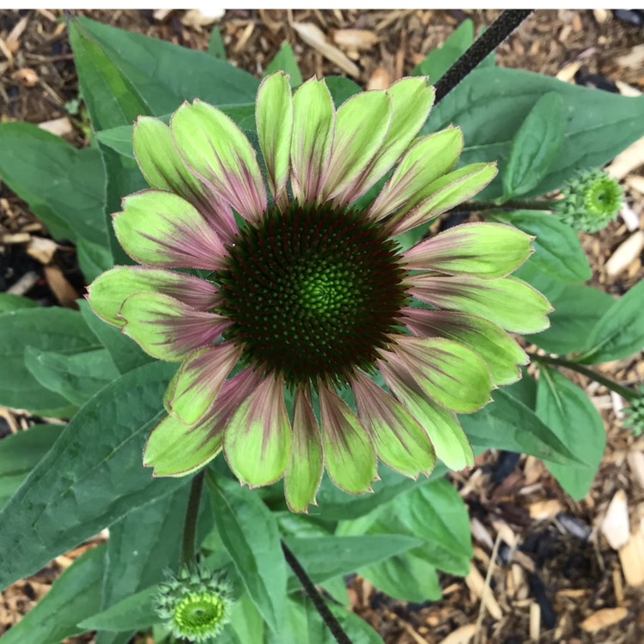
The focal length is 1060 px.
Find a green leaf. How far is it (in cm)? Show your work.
Pixel: (171, 69)
Edges: (78, 20), (253, 100)
Size in the image = √((253 − 78)² + (100 − 20)²) = 192 px
Physical size ≈ 4.4 cm
Distance = focal length × physical size ÷ size in the image = 1060 × 4.4 ÷ 192 = 24.3 cm
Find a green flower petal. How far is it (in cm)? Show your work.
Pixel: (487, 300)
Edges: (410, 283), (549, 312)
Size in the image = √((549 − 410)² + (312 − 283)²) = 142 px
Physical size ≈ 2.5 cm
Distance = focal length × physical size ÷ size in the image = 1060 × 2.5 ÷ 142 = 18.7 cm
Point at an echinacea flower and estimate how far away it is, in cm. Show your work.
Pixel: (315, 289)
Edges: (136, 124), (470, 447)
Size in the image = √((470 − 136)² + (447 − 124)²) = 465 px
Physical size ≈ 8.2 cm
Distance = focal length × physical size ÷ size in the image = 1060 × 8.2 ÷ 465 = 18.7 cm
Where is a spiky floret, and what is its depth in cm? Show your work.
Pixel: (312, 293)
Edges: (216, 310), (404, 276)
Size in the image = √((404 − 216)² + (310 − 276)²) = 191 px
Physical size ≈ 3.5 cm
Distance = focal length × physical size ÷ size in the image = 1060 × 3.5 ÷ 191 = 19.4 cm
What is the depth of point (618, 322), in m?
0.250
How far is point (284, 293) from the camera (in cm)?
19.4
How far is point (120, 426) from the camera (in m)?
0.194
